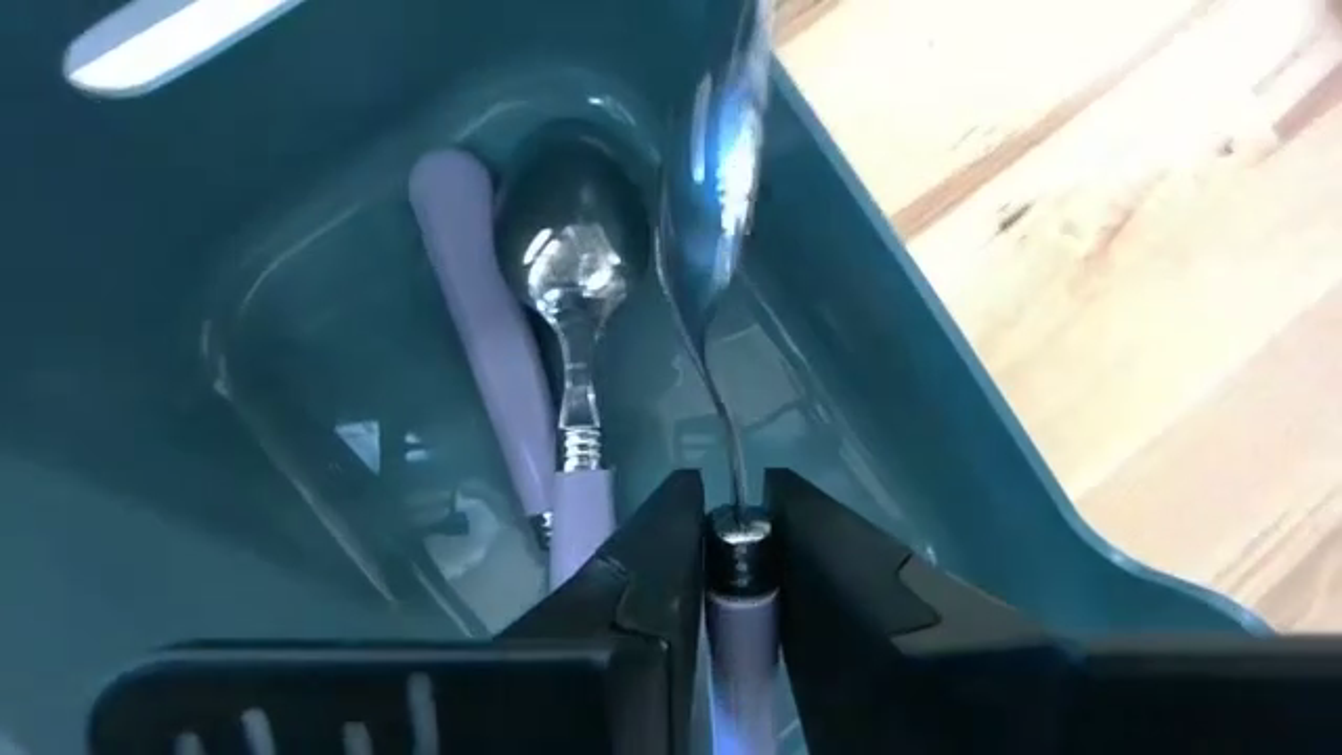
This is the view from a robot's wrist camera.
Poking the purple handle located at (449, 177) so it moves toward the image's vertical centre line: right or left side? left
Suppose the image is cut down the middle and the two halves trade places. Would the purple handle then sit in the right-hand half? yes
